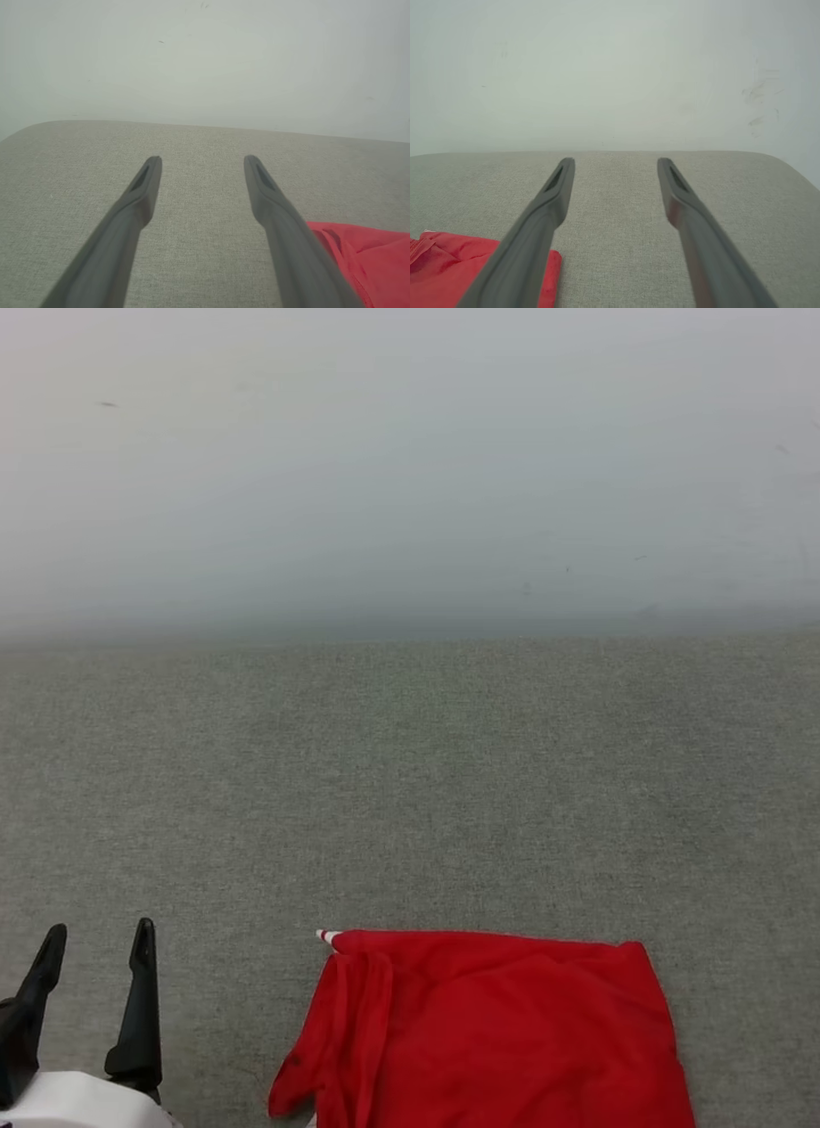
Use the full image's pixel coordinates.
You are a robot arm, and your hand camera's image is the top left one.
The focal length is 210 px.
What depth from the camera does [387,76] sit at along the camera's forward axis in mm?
600

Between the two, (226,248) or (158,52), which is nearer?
(226,248)

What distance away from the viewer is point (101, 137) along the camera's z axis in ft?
1.35

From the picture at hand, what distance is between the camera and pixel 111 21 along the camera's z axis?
0.53 metres

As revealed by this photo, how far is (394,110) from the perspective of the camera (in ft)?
2.15

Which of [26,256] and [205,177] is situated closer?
[26,256]

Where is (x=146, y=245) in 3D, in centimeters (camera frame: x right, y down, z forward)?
(-6.2, 9.5, 22.4)

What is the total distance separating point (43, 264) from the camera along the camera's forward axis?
0.658 feet

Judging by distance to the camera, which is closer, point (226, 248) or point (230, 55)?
point (226, 248)

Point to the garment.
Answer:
(399, 264)

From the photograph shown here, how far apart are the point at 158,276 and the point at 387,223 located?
29.6 centimetres

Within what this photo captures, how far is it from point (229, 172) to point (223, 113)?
361mm

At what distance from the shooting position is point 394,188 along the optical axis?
0.33 m

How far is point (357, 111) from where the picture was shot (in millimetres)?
658

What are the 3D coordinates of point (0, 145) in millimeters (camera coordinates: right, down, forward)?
(-376, -15, 381)

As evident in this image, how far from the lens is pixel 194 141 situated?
42.0 centimetres

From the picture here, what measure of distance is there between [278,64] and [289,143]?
27.3cm

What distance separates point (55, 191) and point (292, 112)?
63.8 cm
